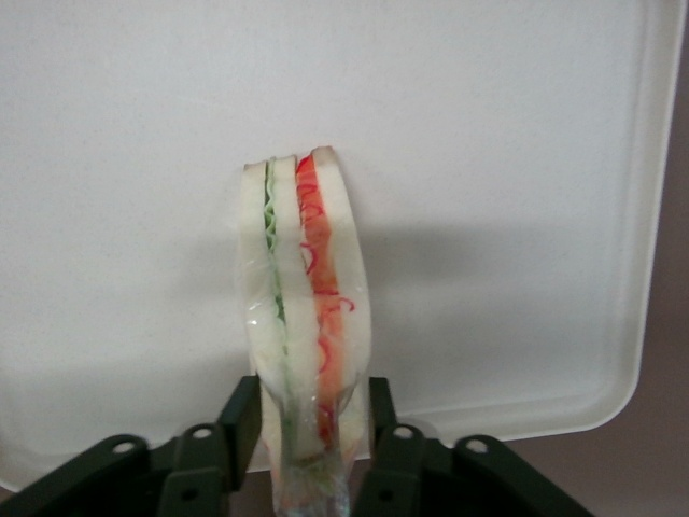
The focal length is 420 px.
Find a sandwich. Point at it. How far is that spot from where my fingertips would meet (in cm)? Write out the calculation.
Where the fingertips would meet: at (316, 398), depth ≈ 16.3 cm
Sandwich: at (304, 312), depth ≈ 14.8 cm
Forward = object depth - fingertip depth = 14.8 - 16.3 = -1.5 cm
Right of the fingertips ≈ -0.3 cm
Down from the fingertips ≈ -3.5 cm
Total distance = sqrt(forward^2 + right^2 + down^2) = sqrt((-1.5)^2 + (-0.3)^2 + (-3.5)^2) = 3.8 cm
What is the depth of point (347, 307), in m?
0.148
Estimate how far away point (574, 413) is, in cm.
26.3
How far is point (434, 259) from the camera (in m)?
0.230
